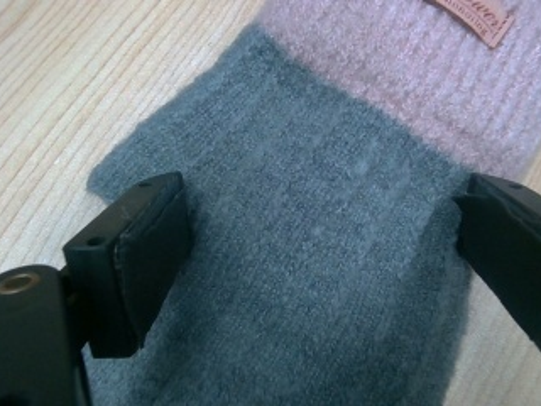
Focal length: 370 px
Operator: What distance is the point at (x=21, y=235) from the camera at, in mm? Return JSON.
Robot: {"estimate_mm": 115}
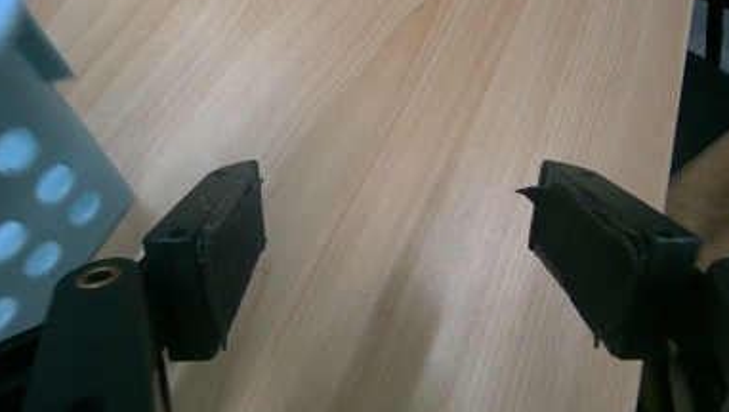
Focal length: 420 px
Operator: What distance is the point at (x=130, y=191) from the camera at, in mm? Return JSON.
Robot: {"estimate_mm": 127}
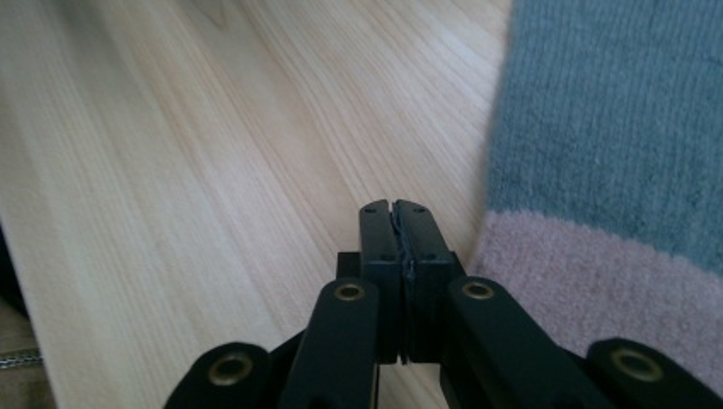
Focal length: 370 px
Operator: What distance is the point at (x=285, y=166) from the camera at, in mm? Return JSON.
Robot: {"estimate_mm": 143}
